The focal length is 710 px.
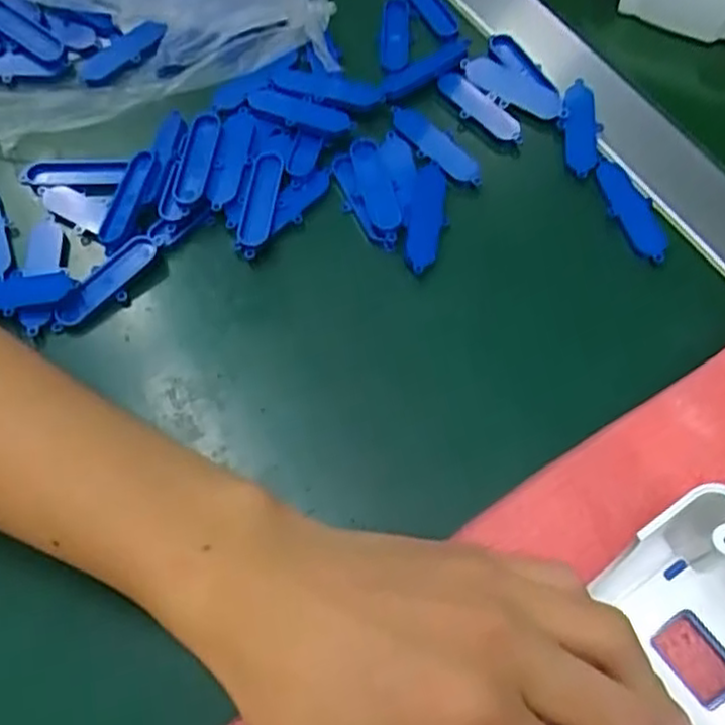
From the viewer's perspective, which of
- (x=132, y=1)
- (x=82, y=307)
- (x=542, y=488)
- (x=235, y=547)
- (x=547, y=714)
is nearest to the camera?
(x=547, y=714)

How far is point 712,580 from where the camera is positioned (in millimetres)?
239

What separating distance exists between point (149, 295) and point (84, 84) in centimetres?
12.9

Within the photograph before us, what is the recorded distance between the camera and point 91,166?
336 mm

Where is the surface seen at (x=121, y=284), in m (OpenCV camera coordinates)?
(-0.106, -0.034, 0.314)

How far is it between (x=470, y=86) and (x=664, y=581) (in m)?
0.24

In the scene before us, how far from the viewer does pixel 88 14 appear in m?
0.36

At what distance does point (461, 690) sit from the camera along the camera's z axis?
18.0 cm

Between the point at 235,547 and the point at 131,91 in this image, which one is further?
the point at 131,91

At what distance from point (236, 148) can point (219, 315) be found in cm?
8.2

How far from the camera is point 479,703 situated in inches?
7.01

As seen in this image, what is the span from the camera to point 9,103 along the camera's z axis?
35.3cm

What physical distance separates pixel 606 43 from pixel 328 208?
8.03 inches

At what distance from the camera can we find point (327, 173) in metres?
0.34

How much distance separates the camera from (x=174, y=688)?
26.0cm

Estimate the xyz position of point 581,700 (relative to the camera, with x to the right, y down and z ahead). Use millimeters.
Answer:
(57, 87, 185)

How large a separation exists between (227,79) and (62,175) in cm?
9.2

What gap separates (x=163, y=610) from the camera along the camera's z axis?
8.36 inches

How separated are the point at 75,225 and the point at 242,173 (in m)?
0.08

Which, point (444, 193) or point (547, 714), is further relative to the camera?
point (444, 193)

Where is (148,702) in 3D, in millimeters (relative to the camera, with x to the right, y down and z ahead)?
(-77, 123, 259)

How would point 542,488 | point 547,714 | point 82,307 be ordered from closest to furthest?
point 547,714
point 542,488
point 82,307

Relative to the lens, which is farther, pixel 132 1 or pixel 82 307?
pixel 132 1
